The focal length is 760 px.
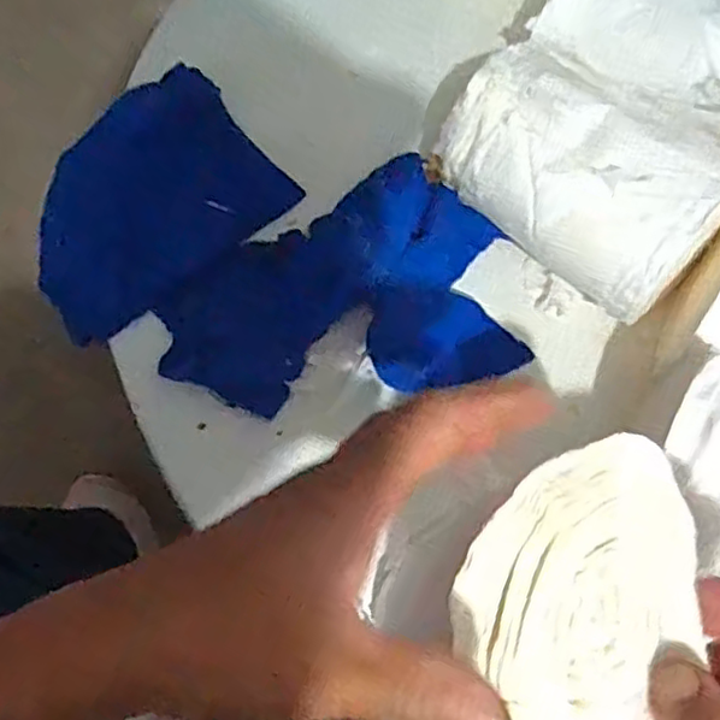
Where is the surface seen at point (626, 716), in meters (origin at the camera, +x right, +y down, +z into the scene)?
(0.086, 0.115, 0.244)

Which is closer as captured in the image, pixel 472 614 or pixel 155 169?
pixel 472 614

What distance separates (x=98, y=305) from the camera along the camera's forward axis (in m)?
0.470

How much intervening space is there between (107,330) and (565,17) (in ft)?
1.176

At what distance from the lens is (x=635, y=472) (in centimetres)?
27.2

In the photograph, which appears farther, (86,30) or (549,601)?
(86,30)

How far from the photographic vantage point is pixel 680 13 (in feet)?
1.560

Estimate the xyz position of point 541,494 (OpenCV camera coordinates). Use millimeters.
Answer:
(64, 48, 269)

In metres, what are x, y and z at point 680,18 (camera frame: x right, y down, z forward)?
(0.202, -0.215, 0.476)

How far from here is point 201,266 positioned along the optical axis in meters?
0.477

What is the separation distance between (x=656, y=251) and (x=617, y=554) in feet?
0.679

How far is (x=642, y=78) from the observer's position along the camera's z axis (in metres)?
0.489

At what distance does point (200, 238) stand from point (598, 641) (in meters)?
0.340

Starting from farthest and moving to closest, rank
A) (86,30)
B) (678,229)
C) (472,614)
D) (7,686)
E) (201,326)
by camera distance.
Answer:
1. (86,30)
2. (201,326)
3. (678,229)
4. (472,614)
5. (7,686)

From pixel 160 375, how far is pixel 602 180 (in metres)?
0.274

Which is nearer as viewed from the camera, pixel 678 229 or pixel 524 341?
pixel 678 229

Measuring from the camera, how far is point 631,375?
0.462 m

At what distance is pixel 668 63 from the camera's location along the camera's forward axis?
0.481 m

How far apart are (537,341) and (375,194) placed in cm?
13.9

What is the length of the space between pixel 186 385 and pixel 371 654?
266 mm

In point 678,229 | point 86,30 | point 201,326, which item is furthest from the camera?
point 86,30

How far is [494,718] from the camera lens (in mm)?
206

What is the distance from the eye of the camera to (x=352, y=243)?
0.476 m
